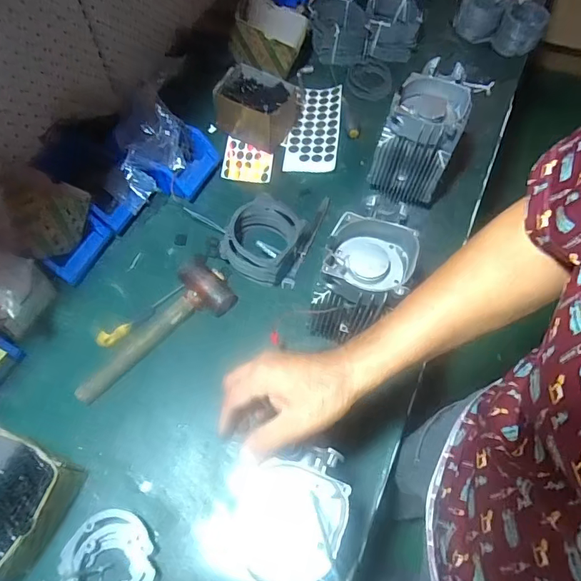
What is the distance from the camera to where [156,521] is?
60.5 cm

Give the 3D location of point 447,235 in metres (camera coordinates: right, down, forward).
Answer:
(0.303, -0.107, 0.859)

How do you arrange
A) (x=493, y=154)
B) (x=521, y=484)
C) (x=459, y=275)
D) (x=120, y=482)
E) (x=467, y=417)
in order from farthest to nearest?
(x=493, y=154) > (x=120, y=482) > (x=467, y=417) > (x=459, y=275) > (x=521, y=484)

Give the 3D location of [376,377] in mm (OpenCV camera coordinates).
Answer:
(77, 78, 395)

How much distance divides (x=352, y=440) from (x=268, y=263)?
0.312m

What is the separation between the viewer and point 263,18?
0.926 metres

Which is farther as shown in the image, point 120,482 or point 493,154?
point 493,154

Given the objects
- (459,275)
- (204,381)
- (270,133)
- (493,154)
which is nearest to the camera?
(459,275)

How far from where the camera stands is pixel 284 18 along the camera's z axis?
3.064 feet

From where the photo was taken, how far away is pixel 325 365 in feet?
1.329

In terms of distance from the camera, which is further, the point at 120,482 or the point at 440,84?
the point at 440,84

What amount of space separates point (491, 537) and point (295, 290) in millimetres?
518

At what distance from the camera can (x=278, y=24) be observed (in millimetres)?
933

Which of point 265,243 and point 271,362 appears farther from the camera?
point 265,243

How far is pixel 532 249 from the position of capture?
372 mm

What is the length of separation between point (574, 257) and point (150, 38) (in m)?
0.898

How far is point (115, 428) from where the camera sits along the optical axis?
2.150 feet

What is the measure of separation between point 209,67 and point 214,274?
0.664 meters

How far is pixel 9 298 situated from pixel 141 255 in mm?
248

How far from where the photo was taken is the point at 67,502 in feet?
1.992

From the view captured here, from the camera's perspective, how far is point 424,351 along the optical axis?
1.293ft

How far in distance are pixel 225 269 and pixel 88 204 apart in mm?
247

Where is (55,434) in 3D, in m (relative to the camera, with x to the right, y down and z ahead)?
(-0.337, 0.206, 0.636)
